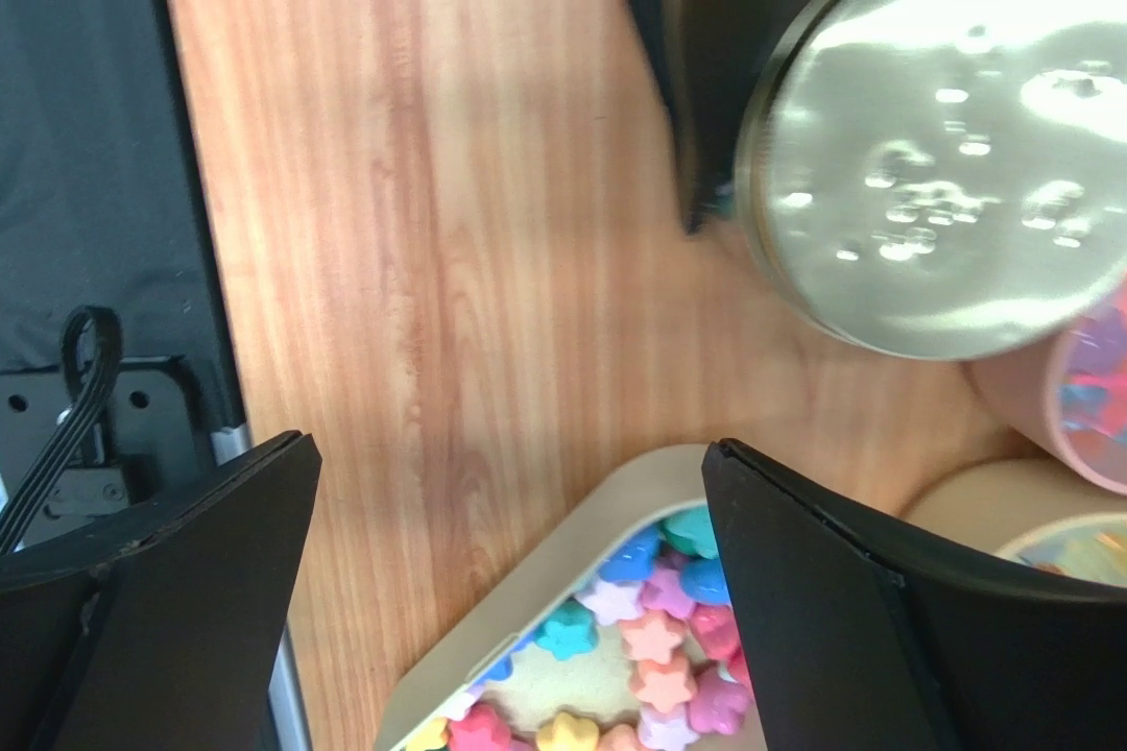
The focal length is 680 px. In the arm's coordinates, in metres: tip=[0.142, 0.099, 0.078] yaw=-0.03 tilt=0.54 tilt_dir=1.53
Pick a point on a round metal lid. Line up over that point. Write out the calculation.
Round metal lid: pixel (964, 142)
Spot straight below the gripper: (512, 352)
Gap right in the picture: about 0.088 m
Gap up in the picture: about 0.065 m
Picture right, in the arm's axes = (cos(yaw), sin(yaw)) = (cos(-0.03), sin(-0.03)) = (1.000, -0.030)
Picture up, in the arm's axes = (-sin(yaw), cos(yaw)) = (0.030, 1.000)
Move = gap right * picture right + gap up * picture up = 0.088 * (1.000, -0.030) + 0.065 * (0.030, 1.000) = (0.090, 0.062) m
Target = tip + move = (0.142, 0.099) + (0.090, 0.062) = (0.232, 0.161) m
Length of the move = sqrt(0.090^2 + 0.062^2) = 0.109 m
Lined up before the move (within 0.02 m)? 0.109 >= 0.02, so no
